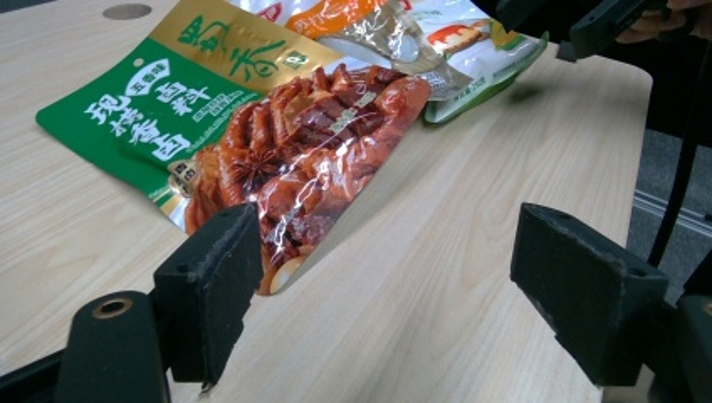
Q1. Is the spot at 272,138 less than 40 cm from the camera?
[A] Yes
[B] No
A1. A

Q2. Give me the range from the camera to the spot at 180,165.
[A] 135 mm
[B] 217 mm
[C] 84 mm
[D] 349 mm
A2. B

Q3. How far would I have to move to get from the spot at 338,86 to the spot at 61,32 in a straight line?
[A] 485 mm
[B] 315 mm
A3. B

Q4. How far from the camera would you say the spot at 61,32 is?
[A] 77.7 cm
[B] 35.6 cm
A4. B

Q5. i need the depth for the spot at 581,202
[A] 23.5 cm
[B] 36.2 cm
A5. A

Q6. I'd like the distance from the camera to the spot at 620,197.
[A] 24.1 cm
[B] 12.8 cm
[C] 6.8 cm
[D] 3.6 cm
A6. A

